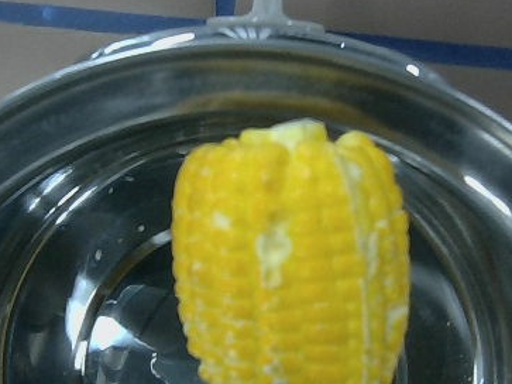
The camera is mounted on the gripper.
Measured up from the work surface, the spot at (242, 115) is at thirteen centimetres.
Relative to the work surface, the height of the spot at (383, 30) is zero centimetres.
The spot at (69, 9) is zero centimetres above the work surface.
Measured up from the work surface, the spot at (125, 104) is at thirteen centimetres.
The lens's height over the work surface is thirty centimetres.
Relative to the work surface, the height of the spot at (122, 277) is five centimetres.
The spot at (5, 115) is fourteen centimetres above the work surface.
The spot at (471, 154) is thirteen centimetres above the work surface.
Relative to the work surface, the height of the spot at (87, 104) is thirteen centimetres.
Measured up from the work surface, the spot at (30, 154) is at thirteen centimetres.
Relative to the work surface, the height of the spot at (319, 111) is thirteen centimetres.
